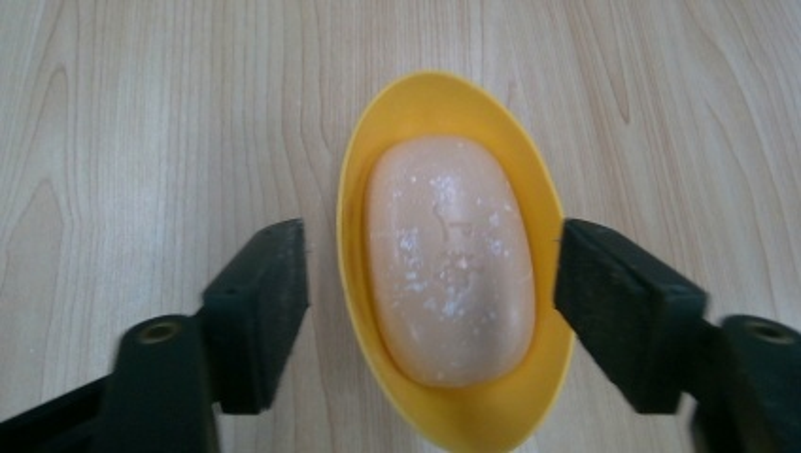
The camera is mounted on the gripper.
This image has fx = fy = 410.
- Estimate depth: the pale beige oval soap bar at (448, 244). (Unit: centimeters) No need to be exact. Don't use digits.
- fourteen centimetres
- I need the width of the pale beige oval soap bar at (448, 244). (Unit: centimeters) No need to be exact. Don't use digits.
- five centimetres
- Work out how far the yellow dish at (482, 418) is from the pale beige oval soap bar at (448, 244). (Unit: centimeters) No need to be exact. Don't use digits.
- six centimetres
